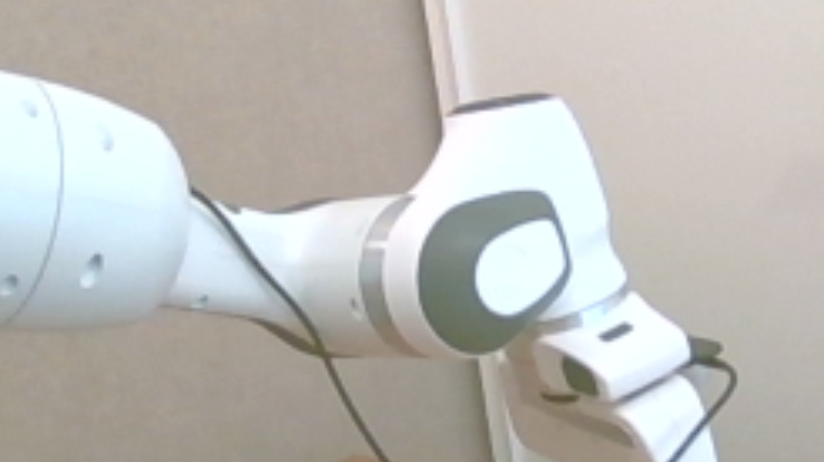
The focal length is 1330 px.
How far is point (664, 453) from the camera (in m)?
0.765
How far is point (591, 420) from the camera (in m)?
0.832
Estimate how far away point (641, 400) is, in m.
0.768
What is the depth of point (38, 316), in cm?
55.0
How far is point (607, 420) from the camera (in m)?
0.811
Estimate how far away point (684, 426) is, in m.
0.771
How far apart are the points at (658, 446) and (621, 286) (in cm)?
10.7
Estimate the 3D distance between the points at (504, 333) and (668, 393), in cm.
11.2
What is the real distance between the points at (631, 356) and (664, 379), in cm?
2.9
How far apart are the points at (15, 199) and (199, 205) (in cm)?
20.3
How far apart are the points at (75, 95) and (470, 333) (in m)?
0.244
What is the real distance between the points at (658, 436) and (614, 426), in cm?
5.0
